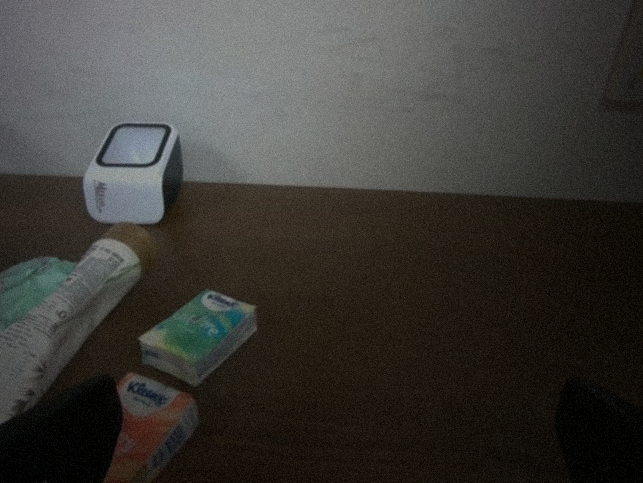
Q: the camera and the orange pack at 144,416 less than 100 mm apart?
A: no
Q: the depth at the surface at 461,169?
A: around 609 mm
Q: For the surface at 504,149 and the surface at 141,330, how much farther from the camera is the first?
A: around 231 mm
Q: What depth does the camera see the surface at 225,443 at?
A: around 272 mm
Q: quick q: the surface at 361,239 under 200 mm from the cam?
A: no
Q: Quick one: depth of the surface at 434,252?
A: around 478 mm
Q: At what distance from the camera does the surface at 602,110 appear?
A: around 558 mm
